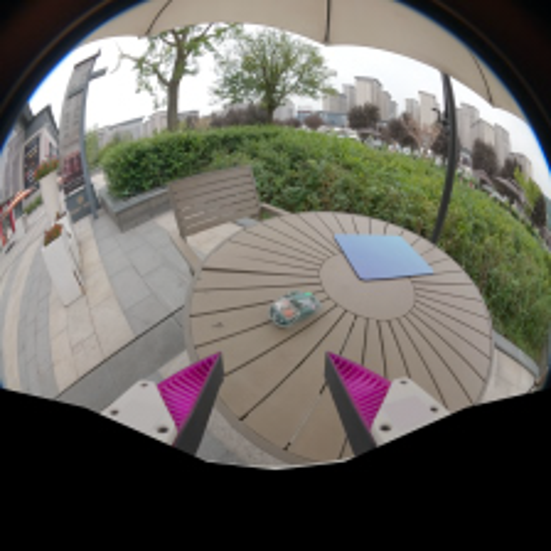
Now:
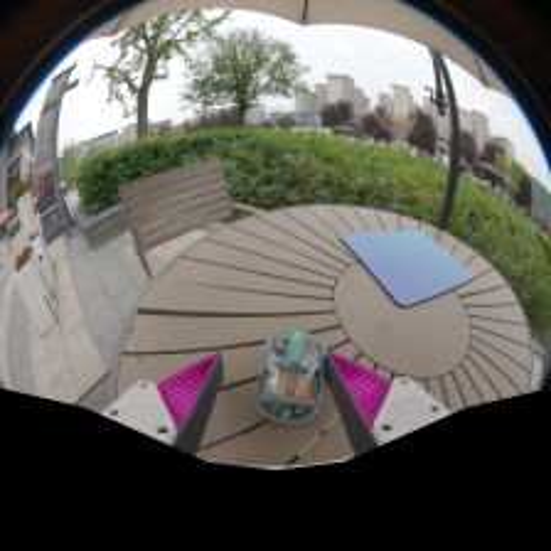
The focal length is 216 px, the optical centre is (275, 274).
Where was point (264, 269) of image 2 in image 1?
[281, 252]
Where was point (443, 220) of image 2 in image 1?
[437, 230]
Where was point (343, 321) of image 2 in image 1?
[324, 285]
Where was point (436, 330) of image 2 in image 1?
[383, 297]
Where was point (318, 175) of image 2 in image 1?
[337, 181]
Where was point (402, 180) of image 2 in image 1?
[411, 192]
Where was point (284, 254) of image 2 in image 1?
[294, 244]
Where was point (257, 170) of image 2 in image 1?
[282, 171]
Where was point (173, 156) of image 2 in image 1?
[203, 150]
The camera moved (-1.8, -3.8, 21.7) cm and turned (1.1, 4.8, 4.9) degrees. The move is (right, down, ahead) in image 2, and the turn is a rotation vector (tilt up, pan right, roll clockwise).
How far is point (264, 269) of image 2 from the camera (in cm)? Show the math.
Match in image 1: (281, 252)
Lens distortion: small
Corrected for the turn = (281, 252) rotated by (-1.1, -4.8, -4.9) degrees = (261, 256)
Disparity in y = 256 - 269 = -13 px
Pixels from centre = 256 - 274 = -18 px
Depth = (focal length * move down - pixels from centre * move ahead) / disparity = (216 * (-3.8) - (-18) * 21.7) / (-13) = (-820.8 - (-390.6)) / (-13) = -430.2 / (-13) = 33.1 cm
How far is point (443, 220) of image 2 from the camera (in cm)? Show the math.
Match in image 1: (437, 230)
Lens distortion: too large to triangulate
Estimated depth ≈ 72.7 cm
